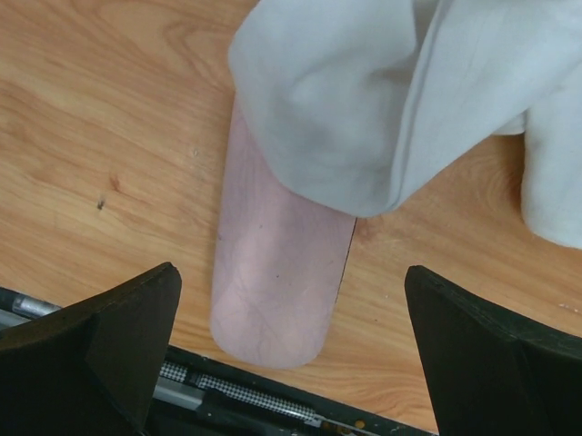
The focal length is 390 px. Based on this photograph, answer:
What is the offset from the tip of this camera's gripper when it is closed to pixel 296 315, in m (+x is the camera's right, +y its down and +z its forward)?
(0.002, 0.031, 0.054)

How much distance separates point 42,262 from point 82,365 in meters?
0.17

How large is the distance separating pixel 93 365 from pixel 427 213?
0.17 metres

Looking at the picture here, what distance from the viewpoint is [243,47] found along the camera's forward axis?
13.6cm

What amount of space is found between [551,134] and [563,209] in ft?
0.13

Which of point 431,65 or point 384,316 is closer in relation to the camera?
point 431,65

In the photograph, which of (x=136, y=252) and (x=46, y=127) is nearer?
(x=46, y=127)

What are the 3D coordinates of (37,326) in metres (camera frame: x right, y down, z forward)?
(-0.055, 0.024, 0.085)

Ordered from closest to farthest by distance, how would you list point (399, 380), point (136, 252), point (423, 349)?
point (423, 349), point (136, 252), point (399, 380)

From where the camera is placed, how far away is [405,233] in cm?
21.0

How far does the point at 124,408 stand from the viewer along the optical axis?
0.336 feet

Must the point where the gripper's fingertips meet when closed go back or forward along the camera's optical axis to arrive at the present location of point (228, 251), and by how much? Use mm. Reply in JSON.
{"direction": "forward", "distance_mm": 51}

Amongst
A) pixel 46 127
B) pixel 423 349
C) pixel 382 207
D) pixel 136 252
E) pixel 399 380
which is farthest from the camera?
pixel 399 380

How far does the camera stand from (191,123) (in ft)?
0.63

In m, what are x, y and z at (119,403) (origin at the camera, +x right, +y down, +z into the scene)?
(-0.044, 0.048, 0.100)

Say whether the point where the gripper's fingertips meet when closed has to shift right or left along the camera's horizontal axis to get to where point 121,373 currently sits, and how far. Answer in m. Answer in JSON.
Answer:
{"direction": "left", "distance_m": 0.044}

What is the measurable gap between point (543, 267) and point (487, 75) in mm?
132

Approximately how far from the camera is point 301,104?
0.455 feet

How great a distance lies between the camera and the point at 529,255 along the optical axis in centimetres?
21.2

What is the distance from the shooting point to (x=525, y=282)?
0.22m

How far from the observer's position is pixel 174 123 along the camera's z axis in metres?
0.19

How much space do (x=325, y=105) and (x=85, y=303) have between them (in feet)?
0.32

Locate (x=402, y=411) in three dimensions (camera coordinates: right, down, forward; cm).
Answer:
(7.3, 12.6, 25.3)

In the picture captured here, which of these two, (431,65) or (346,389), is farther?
(346,389)

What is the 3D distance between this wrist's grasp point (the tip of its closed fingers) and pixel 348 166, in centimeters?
4.7

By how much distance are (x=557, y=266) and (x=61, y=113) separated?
0.895 feet

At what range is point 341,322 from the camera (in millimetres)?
231
